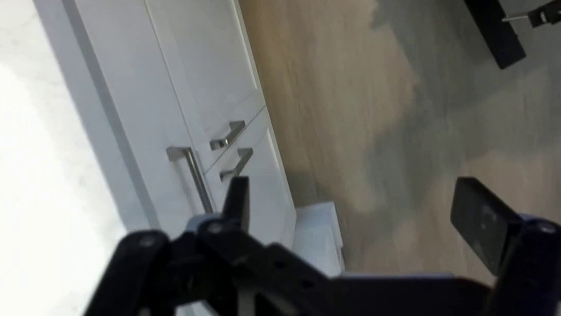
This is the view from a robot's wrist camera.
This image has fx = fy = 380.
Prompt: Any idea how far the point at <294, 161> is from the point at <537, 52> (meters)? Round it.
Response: Best guess: 0.81 meters.

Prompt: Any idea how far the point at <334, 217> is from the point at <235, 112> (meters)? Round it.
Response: Best guess: 0.61 meters.

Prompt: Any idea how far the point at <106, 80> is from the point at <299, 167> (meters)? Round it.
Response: Best guess: 0.96 meters.

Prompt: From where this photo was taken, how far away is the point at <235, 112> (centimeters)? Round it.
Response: Depth: 86 centimeters.

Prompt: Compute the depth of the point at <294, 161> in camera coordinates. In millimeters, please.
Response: Estimated at 1332 millimeters.

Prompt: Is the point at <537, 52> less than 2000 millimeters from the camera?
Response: yes

